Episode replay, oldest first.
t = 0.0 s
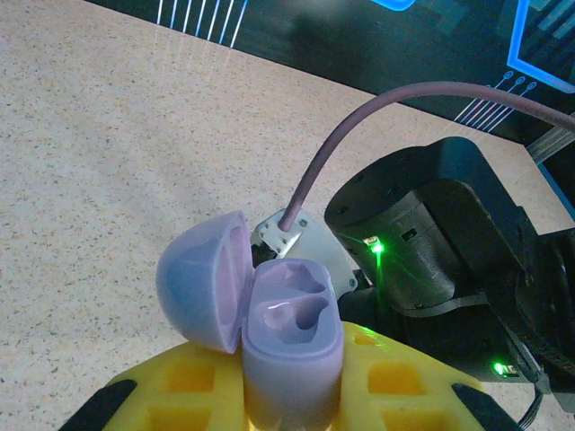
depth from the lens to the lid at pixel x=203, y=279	6 cm.
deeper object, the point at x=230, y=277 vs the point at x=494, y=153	The point at x=494, y=153.
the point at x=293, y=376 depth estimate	6 cm.
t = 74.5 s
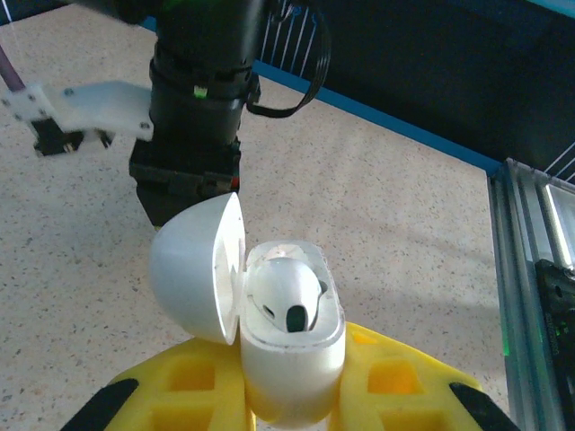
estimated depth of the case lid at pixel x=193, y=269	6 cm.
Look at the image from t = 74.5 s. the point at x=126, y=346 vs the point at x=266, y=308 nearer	The point at x=266, y=308.
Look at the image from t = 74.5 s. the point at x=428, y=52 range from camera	50 cm.
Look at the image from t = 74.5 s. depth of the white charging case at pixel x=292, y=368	6 cm.
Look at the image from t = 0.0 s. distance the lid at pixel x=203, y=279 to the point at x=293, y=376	2 cm.
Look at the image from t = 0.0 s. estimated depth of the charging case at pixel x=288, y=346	6 cm.
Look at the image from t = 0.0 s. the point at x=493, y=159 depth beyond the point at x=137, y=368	67 cm.
